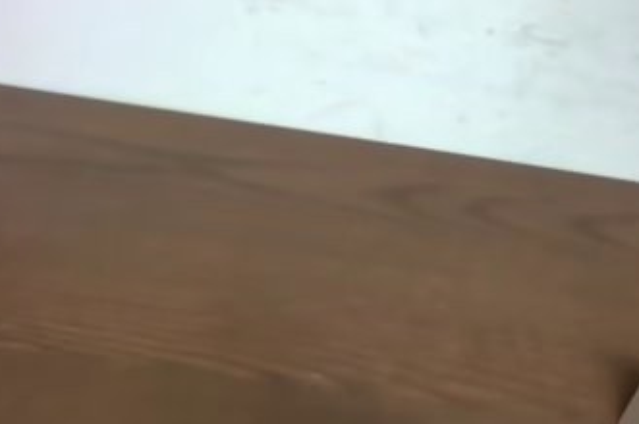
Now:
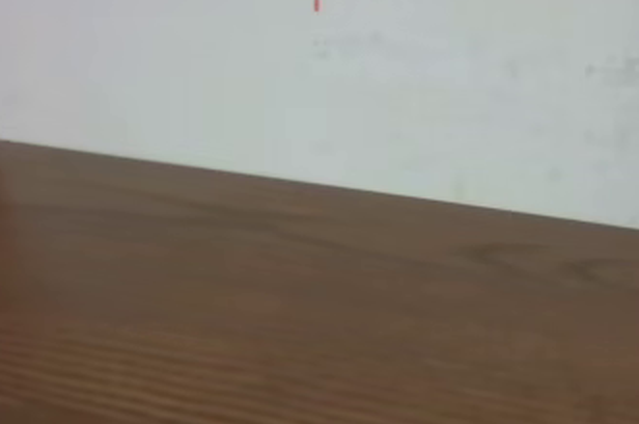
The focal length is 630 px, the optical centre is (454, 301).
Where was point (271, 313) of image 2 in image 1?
[223, 261]
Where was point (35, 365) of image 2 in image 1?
[41, 316]
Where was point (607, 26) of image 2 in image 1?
out of view
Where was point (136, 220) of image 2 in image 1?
[92, 169]
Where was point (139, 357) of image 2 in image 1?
[123, 306]
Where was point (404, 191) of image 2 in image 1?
[330, 130]
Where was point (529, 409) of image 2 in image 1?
[426, 338]
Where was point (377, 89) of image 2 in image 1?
[301, 41]
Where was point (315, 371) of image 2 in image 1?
[263, 312]
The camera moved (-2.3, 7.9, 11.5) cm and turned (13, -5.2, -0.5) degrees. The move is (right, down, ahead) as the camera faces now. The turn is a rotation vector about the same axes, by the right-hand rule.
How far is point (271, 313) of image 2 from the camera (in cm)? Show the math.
Match in image 1: (223, 261)
Lens distortion: small
Without the rotation = (223, 261) rotated by (-13, 5.2, 0.5) degrees = (284, 402)
Disparity in y = 402 − 313 = 89 px
Pixels from centre = 402 − 301 = 101 px
Depth = (focal length × move down − pixels from centre × move ahead) ÷ disparity = (630 × 7.9 − 101 × 11.5) ÷ 89 = (4977 − 1161.5) ÷ 89 = 3815.5 ÷ 89 = 42.9 cm
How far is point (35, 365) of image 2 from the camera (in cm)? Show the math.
Match in image 1: (41, 316)
Lens distortion: small
Without the rotation = (41, 316) rotated by (-13, 5.2, 0.5) degrees = (107, 454)
Disparity in y = 454 − 365 = 89 px
Pixels from centre = 454 − 301 = 153 px
Depth = (focal length × move down − pixels from centre × move ahead) ÷ disparity = (630 × 7.9 − 153 × 11.5) ÷ 89 = (4977 − 1759.5) ÷ 89 = 3217.5 ÷ 89 = 36.2 cm
